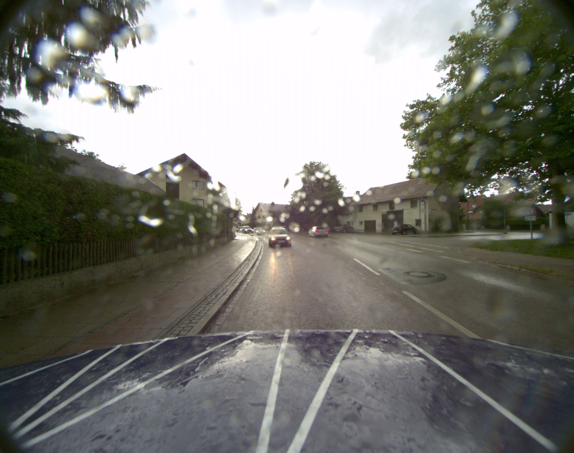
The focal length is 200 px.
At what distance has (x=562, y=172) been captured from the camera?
10830 mm

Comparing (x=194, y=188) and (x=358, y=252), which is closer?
(x=358, y=252)

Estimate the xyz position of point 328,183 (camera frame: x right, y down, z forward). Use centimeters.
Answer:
(892, -978, 4400)

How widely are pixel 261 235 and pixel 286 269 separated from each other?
30334mm

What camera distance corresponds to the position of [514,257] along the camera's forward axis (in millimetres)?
8436

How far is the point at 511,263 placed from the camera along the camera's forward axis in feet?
23.8

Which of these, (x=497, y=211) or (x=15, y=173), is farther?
(x=497, y=211)

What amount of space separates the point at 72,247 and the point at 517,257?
14693 mm

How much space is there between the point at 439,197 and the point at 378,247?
2254 centimetres

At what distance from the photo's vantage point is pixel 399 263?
8.16 m

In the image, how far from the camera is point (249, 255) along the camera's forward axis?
35.8 feet

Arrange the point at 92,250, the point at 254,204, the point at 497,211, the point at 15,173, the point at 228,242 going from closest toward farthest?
the point at 15,173 → the point at 92,250 → the point at 228,242 → the point at 497,211 → the point at 254,204

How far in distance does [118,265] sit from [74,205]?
1908 mm

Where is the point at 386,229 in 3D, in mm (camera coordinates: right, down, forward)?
(16153, 130, 33260)

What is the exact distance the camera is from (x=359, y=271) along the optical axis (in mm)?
7049

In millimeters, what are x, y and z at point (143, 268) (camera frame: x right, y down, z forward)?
(-4578, 1267, 6375)

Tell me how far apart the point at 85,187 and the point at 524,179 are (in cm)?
2002

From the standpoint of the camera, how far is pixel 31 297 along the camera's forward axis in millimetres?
3523

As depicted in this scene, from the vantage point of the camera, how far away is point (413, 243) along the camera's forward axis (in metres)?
15.6

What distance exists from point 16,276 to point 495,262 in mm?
12989

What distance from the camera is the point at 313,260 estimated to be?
9503 millimetres

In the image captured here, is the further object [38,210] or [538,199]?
[538,199]

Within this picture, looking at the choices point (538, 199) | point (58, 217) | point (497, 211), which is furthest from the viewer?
point (497, 211)
